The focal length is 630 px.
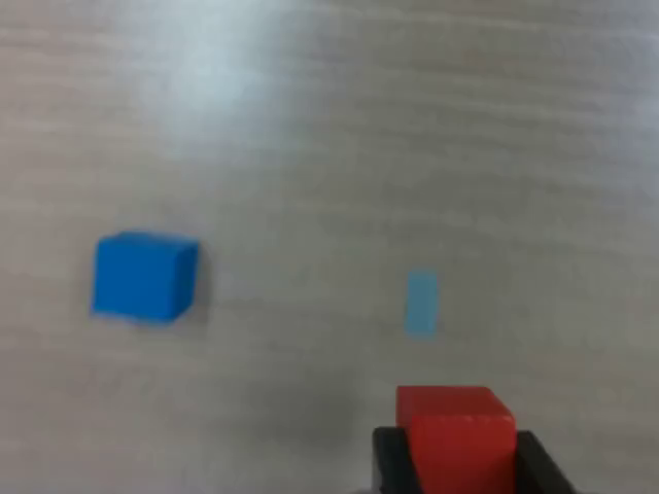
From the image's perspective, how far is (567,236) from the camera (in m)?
0.21

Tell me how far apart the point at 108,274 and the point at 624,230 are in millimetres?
168

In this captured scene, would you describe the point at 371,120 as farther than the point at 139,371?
No

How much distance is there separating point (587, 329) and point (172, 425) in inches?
6.00

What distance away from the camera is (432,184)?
0.21m

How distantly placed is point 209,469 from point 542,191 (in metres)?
0.16

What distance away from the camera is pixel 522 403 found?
224 millimetres

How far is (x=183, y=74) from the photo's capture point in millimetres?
213

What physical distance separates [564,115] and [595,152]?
0.02m

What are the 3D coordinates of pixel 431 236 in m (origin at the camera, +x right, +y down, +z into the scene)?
(0.036, -0.004, 0.216)

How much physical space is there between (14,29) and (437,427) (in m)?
0.19

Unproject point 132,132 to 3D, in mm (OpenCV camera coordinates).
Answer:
(-67, -40, 218)

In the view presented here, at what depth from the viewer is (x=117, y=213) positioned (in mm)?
223

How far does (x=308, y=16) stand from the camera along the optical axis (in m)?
0.21

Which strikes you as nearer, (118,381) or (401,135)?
(401,135)

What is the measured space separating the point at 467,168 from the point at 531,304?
0.170 feet

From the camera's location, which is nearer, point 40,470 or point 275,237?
point 275,237

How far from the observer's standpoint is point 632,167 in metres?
0.21

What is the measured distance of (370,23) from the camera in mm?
206

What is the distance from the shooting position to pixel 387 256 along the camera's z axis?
0.22 meters

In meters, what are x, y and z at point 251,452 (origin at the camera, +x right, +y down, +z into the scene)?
(-0.028, 0.075, 0.234)
